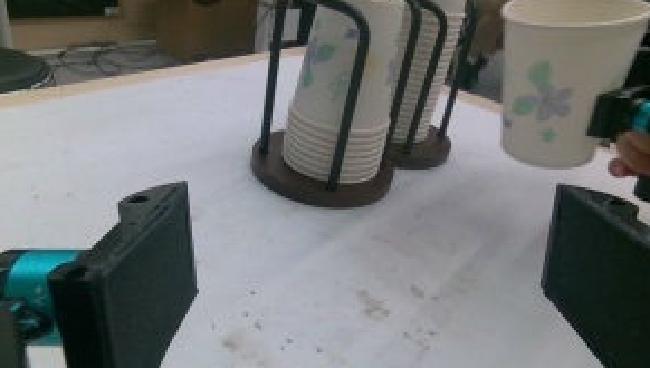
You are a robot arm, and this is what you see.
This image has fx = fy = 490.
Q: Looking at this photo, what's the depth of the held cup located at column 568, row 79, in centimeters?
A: 24.7 centimeters
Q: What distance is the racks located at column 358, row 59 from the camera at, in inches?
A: 11.1 inches
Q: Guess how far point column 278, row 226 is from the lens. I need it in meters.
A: 0.299 meters
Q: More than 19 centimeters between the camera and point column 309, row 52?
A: Yes
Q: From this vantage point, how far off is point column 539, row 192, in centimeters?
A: 40.9 centimeters
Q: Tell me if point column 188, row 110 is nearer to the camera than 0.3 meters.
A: No
